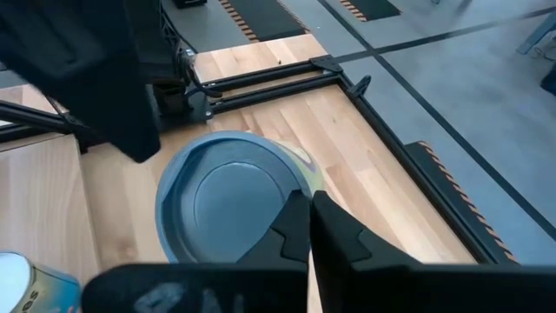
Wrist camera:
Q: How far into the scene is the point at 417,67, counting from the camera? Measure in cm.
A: 217.9 cm
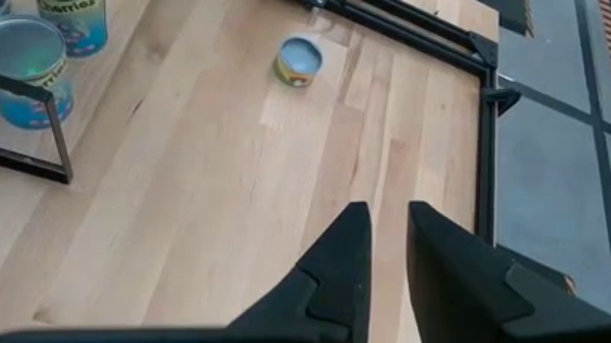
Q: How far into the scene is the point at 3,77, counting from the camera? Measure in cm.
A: 38.1 cm
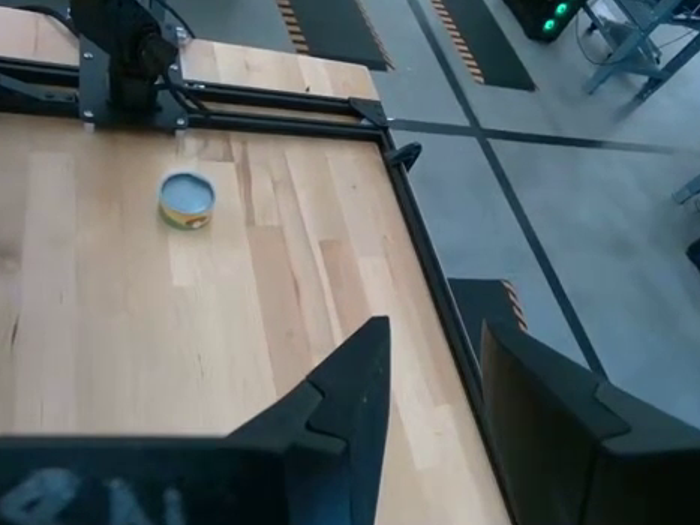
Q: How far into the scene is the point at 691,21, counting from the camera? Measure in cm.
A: 310.4 cm
